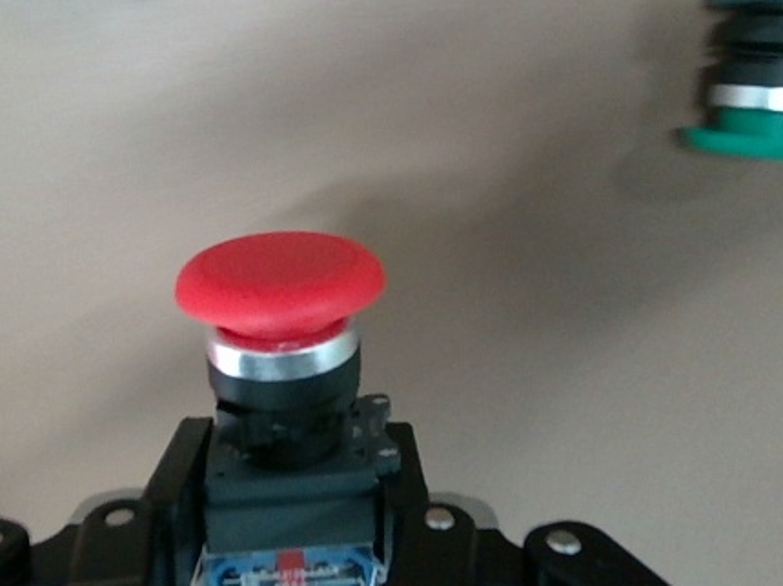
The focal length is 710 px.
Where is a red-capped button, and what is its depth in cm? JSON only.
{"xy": [279, 286], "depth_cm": 13.0}
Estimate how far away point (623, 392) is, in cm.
22.6
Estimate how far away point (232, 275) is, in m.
0.13
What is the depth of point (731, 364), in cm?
22.4
